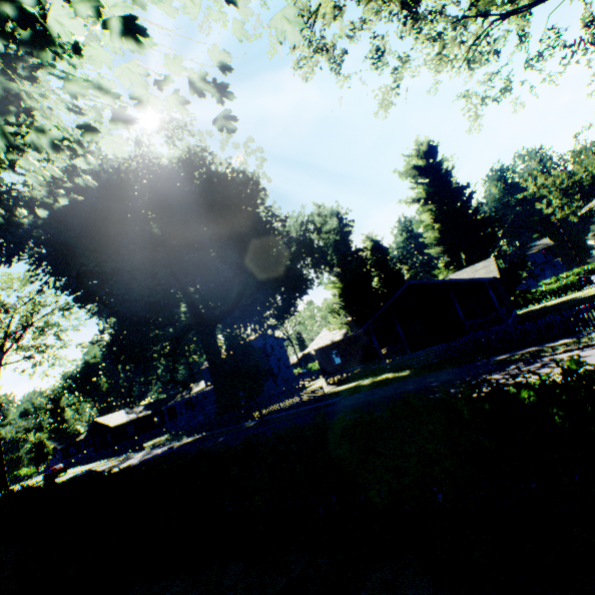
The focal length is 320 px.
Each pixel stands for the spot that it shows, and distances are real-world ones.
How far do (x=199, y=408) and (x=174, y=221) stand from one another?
3783 centimetres

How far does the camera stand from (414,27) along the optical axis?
32.4ft

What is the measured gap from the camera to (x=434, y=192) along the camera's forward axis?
4055 centimetres

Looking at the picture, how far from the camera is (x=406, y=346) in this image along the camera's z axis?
2730cm

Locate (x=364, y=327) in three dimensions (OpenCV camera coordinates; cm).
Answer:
(597, 266, 2888)

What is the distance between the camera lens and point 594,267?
169ft

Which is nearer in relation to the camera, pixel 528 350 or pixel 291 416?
pixel 528 350

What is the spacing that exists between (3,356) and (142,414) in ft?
100

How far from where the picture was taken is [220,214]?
30.1 m

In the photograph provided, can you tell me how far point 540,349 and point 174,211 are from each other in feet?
90.4

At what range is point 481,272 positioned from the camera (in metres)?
29.6

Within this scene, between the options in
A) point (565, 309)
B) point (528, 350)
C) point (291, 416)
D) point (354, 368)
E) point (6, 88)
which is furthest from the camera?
point (354, 368)

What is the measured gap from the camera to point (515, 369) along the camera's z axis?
14.3 meters

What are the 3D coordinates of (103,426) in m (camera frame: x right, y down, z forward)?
(-34.71, 23.01, 57.50)

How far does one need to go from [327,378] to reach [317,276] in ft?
39.5

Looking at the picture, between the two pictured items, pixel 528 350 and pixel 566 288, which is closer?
pixel 528 350

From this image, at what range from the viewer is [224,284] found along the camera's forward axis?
3732 centimetres

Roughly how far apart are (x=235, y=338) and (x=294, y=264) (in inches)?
528

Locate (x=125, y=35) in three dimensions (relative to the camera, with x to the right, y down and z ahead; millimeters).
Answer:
(-2137, -3253, 3948)

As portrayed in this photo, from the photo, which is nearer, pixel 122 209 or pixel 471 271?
pixel 122 209

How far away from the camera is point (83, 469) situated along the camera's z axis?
44920mm

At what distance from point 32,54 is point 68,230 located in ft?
57.1

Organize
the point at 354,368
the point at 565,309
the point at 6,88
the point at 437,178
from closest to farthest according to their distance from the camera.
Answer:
the point at 6,88
the point at 565,309
the point at 354,368
the point at 437,178
